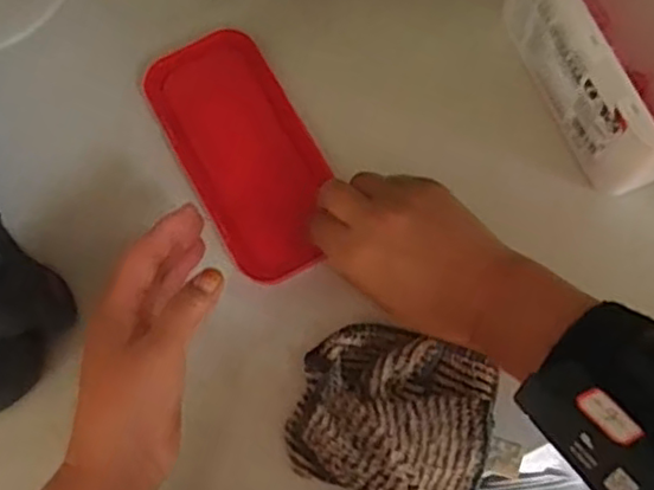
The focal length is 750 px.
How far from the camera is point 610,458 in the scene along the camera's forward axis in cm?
31.3

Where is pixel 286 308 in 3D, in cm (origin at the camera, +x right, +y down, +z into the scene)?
(-2.7, 4.2, 50.5)

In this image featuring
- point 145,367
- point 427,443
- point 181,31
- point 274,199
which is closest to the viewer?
point 145,367

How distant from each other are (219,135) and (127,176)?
0.076m

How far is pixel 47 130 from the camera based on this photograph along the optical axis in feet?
1.776

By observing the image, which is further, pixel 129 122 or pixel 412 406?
pixel 129 122

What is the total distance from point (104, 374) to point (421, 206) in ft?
0.617

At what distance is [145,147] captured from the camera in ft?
1.766

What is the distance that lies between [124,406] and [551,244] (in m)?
0.301

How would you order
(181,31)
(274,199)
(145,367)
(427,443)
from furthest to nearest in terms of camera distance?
(181,31), (274,199), (427,443), (145,367)

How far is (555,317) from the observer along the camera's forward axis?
0.385 m

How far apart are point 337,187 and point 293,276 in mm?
84

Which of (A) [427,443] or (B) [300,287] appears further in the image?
(B) [300,287]

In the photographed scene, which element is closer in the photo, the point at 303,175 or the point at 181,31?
the point at 303,175

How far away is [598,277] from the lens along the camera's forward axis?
19.93 inches

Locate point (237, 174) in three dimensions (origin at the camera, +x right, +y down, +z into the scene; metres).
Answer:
(-0.060, -0.047, 0.506)

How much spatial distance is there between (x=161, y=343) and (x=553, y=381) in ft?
0.633

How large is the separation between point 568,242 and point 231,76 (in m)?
0.258

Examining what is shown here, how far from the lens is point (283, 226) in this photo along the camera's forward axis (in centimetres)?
50.0

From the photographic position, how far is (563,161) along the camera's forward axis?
0.511 m

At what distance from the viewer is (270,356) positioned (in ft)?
1.664

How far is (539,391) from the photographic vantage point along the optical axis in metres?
0.341

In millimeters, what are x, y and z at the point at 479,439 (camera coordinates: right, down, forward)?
(92, 118, 456)
